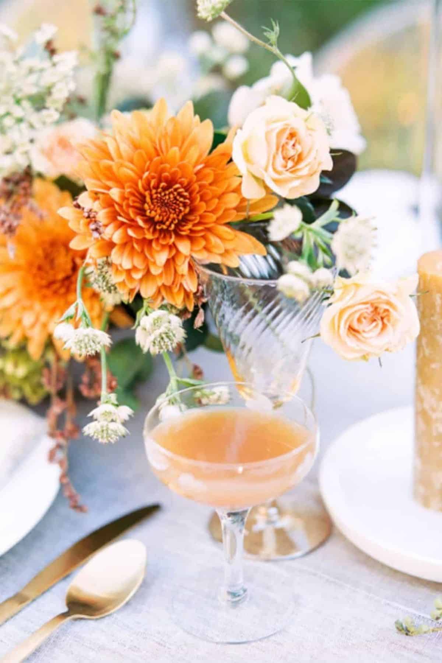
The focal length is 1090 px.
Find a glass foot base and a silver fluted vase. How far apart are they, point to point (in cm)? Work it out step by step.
Glass foot base: at (237, 614), depth ≈ 59.7 cm
Silver fluted vase: at (274, 371), depth ≈ 62.8 cm
Offset in the image plane ≈ 13.4 cm
Depth offset = 62.8 - 59.7 = 3.1 cm
Distance = √(offset in the image plane² + depth offset²) = √(13.4² + 3.1²) = 13.8 cm
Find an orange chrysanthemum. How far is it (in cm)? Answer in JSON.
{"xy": [161, 203], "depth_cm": 57.3}
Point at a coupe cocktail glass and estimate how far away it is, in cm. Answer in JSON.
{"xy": [232, 486], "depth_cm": 54.6}
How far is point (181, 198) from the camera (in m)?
0.575
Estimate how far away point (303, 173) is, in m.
0.553
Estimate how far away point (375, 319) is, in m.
0.534
